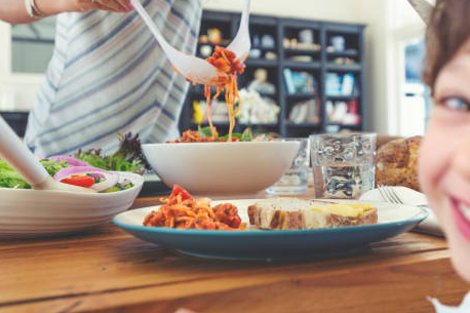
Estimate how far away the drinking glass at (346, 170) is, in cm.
93.3
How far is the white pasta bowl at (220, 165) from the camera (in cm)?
86.3
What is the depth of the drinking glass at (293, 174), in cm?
120.5
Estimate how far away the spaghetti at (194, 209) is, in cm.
54.5
